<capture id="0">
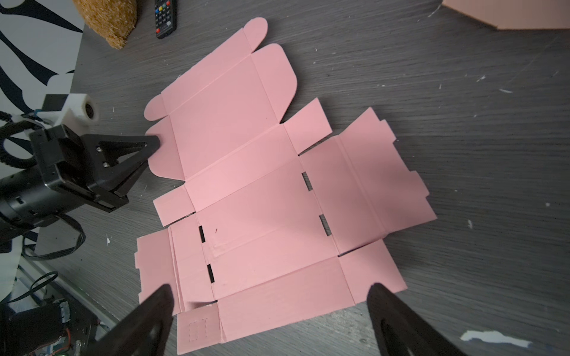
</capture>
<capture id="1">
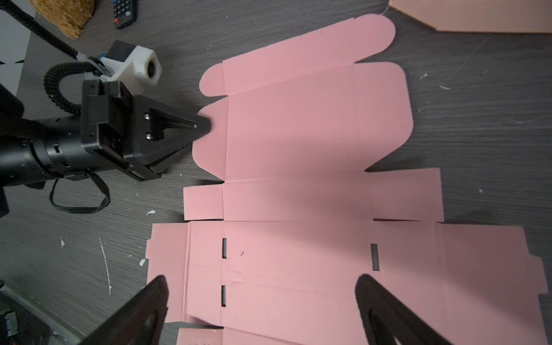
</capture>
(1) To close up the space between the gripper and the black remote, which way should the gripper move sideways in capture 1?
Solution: Left
